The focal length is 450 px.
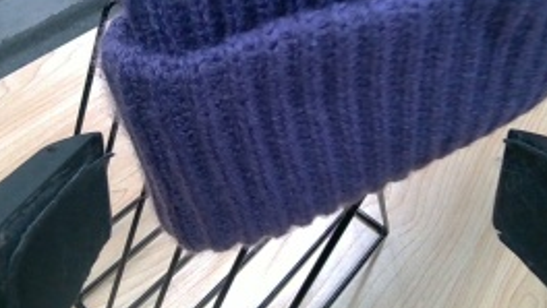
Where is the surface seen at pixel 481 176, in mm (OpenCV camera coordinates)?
(177, 19, 393)

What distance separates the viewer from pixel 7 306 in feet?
0.201

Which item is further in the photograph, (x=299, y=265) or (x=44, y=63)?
(x=44, y=63)

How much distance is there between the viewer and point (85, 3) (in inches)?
55.51

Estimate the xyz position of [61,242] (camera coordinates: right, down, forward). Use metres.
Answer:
(-0.035, 0.015, 0.074)

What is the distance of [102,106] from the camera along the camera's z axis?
0.406 m

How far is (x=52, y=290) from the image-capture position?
0.238 ft

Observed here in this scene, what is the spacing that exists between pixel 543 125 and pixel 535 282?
173 millimetres

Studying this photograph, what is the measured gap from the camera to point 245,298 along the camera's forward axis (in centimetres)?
31.3

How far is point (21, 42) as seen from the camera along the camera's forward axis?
127.4 centimetres

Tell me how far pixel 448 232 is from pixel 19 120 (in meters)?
0.374

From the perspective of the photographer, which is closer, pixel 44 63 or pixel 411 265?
pixel 411 265

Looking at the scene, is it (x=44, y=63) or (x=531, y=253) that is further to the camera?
(x=44, y=63)

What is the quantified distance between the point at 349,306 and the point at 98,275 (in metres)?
0.174

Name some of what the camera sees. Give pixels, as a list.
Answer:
- cuff (311, 65)

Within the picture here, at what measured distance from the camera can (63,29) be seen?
1324 millimetres

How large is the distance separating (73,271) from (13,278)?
1.7cm

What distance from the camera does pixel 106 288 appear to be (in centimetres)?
30.9
